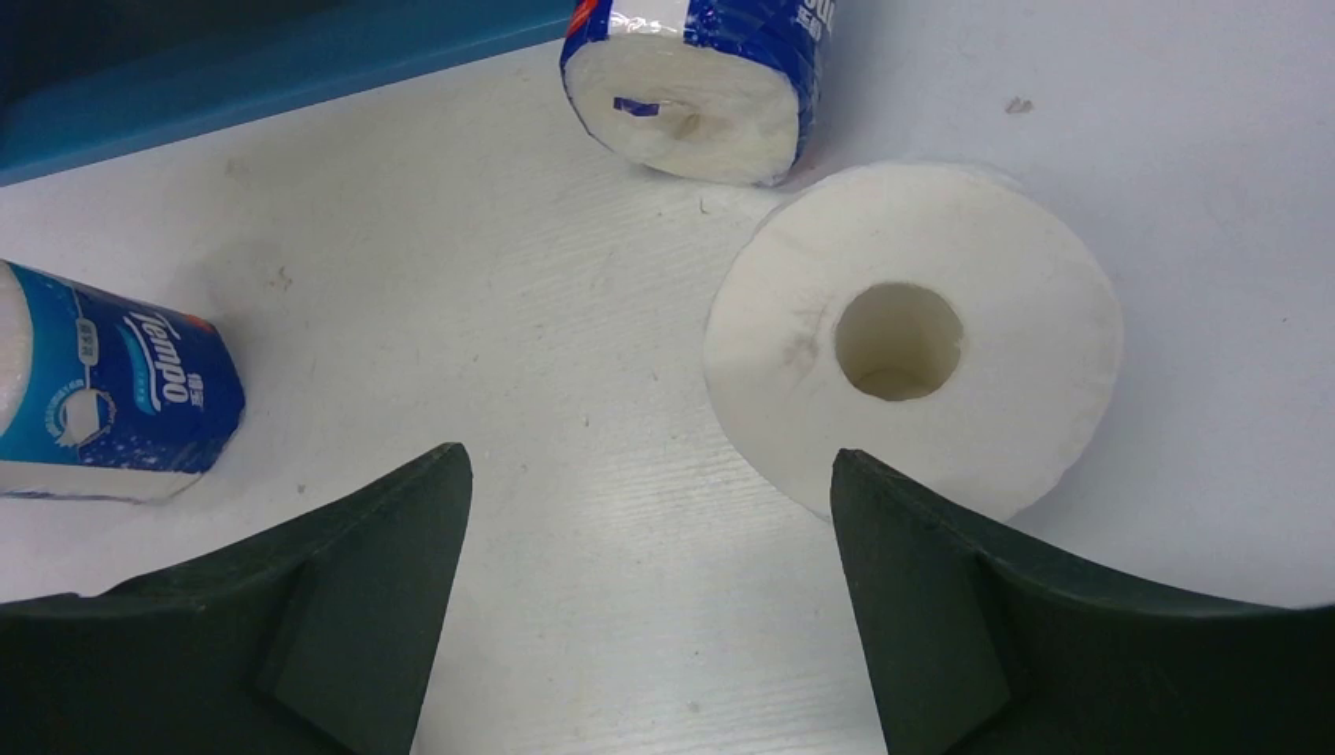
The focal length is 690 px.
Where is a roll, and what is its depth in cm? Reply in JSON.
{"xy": [915, 331], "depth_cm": 21.8}
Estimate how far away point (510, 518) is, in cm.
32.5
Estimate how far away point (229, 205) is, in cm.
43.0
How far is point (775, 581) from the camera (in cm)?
28.4
